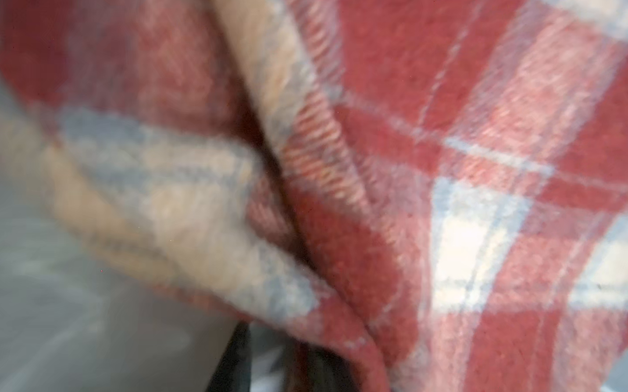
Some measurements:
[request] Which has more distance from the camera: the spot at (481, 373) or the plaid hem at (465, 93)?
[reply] spot at (481, 373)
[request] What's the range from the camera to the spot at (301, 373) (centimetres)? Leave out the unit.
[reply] 9.9
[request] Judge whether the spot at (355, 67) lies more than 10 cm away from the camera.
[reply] nope
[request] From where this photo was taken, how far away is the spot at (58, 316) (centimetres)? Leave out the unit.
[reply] 7.6
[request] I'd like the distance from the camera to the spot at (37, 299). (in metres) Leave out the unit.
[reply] 0.073
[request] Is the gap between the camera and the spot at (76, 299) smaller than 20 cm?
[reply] yep
